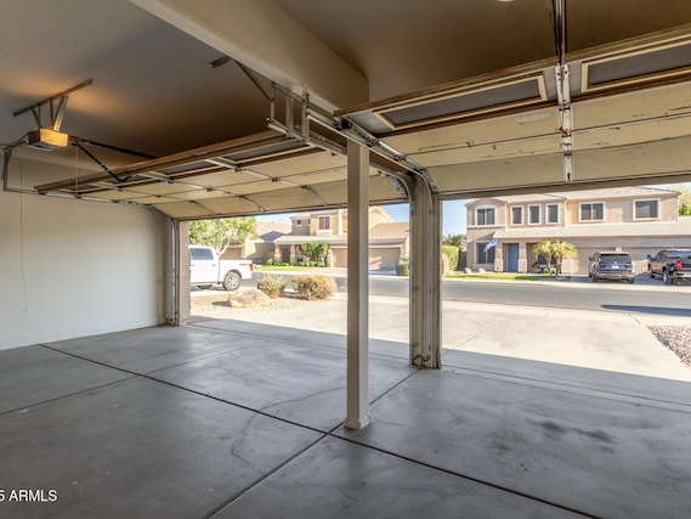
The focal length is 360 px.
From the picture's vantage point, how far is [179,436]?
2.98m

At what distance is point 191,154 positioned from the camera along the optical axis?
380cm

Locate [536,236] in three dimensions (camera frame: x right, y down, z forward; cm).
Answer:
(1030, -124, 1919)

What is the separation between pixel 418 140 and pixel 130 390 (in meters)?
3.89

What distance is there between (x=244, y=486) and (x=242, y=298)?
8.60 meters

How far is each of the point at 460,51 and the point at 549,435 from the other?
124 inches

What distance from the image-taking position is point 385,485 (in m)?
2.31

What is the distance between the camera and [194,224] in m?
14.8

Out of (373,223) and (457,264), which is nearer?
(457,264)

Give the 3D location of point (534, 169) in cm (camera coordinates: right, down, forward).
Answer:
(202, -95, 378)

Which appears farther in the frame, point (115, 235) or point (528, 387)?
point (115, 235)

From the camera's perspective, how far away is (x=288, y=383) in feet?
13.8

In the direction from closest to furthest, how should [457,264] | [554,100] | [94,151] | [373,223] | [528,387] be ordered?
1. [554,100]
2. [528,387]
3. [94,151]
4. [457,264]
5. [373,223]

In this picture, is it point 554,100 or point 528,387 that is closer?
point 554,100

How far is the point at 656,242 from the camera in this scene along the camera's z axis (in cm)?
1679

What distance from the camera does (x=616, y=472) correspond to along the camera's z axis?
2381mm

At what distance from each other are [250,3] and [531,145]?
2.27 m

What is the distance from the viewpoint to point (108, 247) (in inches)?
272

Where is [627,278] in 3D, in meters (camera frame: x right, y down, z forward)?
(11.55, 0.80, 14.43)

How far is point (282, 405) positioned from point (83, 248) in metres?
5.23

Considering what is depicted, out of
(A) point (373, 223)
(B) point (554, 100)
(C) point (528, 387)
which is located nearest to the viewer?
(B) point (554, 100)

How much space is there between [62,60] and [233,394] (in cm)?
334

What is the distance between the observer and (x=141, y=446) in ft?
9.31
